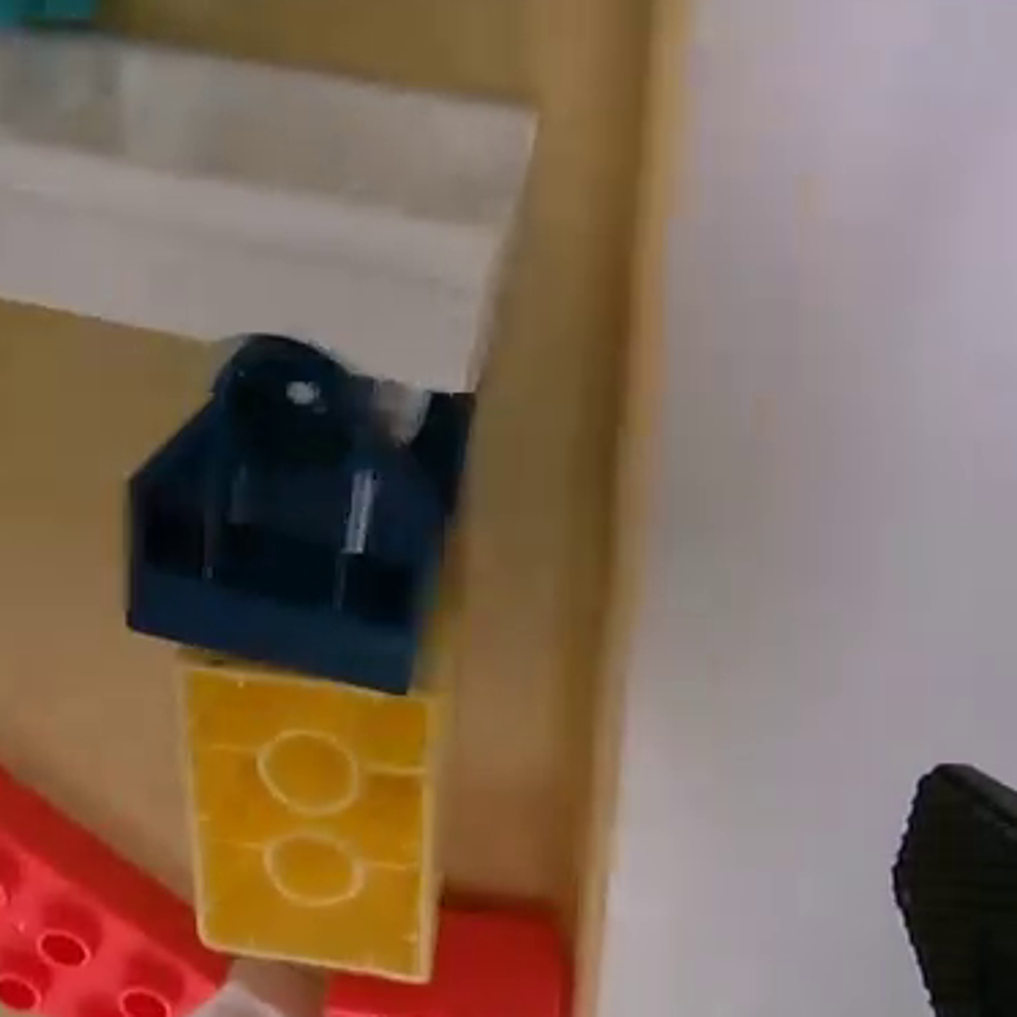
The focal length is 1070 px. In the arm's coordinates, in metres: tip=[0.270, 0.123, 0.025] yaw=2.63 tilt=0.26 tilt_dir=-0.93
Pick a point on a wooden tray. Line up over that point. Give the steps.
Wooden tray: pixel (623, 576)
Where the gripper would land: (455, 646)
Gap right in the picture ≈ 0.018 m
Gap up in the picture ≈ 0.002 m
Picture right, in the arm's axes = (cos(yaw), sin(yaw)) = (cos(2.63), sin(2.63)) = (-0.872, 0.490)
Picture up, in the arm's axes = (-sin(yaw), cos(yaw)) = (-0.490, -0.872)
Move = gap right × picture right + gap up × picture up = 0.018 × (-0.872, 0.490) + 0.002 × (-0.490, -0.872) = (-0.017, 0.007) m
New position = tip + move = (0.270, 0.123) + (-0.017, 0.007) = (0.253, 0.130) m
Distance to move = √((-0.017)² + 0.007²) = 0.018 m
Lined up to begin with (within 0.02 m)? 0.018 < 0.02, so yes
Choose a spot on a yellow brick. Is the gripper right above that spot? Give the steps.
Yellow brick: pixel (312, 832)
Where the gripper would land: (455, 646)
Gap right in the picture ≈ -0.017 m
Gap up in the picture ≈ -0.028 m
Picture right, in the arm's axes = (cos(yaw), sin(yaw)) = (cos(2.63), sin(2.63)) = (-0.872, 0.490)
Picture up, in the arm's axes = (-sin(yaw), cos(yaw)) = (-0.490, -0.872)
Move = gap right × picture right + gap up × picture up = -0.017 × (-0.872, 0.490) + (-0.028) × (-0.490, -0.872) = (0.029, 0.016) m
New position = tip + move = (0.270, 0.123) + (0.029, 0.016) = (0.299, 0.139) m
Distance to move = √(0.029² + 0.016²) = 0.033 m
Lined up (within 0.02 m)? 0.033 ≥ 0.02, so no
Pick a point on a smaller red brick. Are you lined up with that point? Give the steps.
Smaller red brick: pixel (448, 1007)
Where the gripper would land: (455, 646)
Gap right in the picture ≈ -0.001 m
Gap up in the picture ≈ -0.059 m
Picture right, in the arm's axes = (cos(yaw), sin(yaw)) = (cos(2.63), sin(2.63)) = (-0.872, 0.490)
Picture up, in the arm's axes = (-sin(yaw), cos(yaw)) = (-0.490, -0.872)
Move = gap right × picture right + gap up × picture up = -0.001 × (-0.872, 0.490) + (-0.059) × (-0.490, -0.872) = (0.030, 0.051) m
New position = tip + move = (0.270, 0.123) + (0.030, 0.051) = (0.300, 0.174) m
Distance to move = √(0.030² + 0.051²) = 0.059 m
Lined up (within 0.02 m)? 0.059 ≥ 0.02, so no
